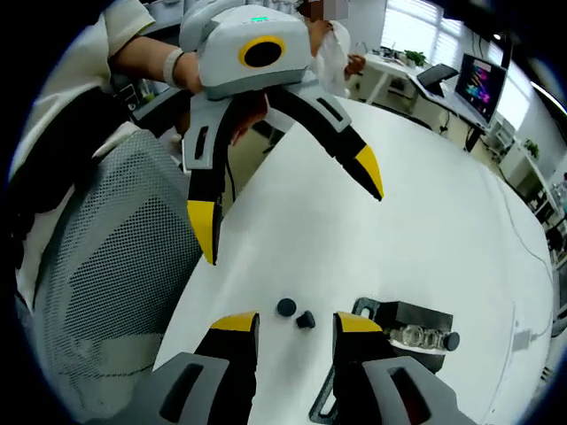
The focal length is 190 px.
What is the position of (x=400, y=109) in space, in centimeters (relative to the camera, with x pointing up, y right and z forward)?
(163.7, 154.4, 196.8)

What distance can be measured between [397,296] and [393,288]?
0.011 m

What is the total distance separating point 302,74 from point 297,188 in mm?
155

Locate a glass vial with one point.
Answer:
(421, 338)

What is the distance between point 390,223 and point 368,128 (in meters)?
0.236

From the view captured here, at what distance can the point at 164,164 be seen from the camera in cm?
15.6

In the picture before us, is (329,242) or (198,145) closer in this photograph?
(198,145)

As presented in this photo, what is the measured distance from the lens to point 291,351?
0.497ft

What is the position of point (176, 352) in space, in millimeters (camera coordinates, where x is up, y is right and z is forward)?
(-141, -127, 141)

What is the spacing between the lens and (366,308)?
0.169 m

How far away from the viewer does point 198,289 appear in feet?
0.592

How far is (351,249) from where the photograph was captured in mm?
206

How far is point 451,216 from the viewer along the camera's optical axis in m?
0.231

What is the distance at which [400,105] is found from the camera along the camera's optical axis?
204.5 cm

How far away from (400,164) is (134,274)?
0.432m

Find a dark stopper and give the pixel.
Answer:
(452, 340)

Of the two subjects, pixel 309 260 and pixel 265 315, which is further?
pixel 309 260

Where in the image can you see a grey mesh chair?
[106, 247]

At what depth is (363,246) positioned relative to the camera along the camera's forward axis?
0.680ft

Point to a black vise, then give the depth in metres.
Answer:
[409, 320], 0.126 metres
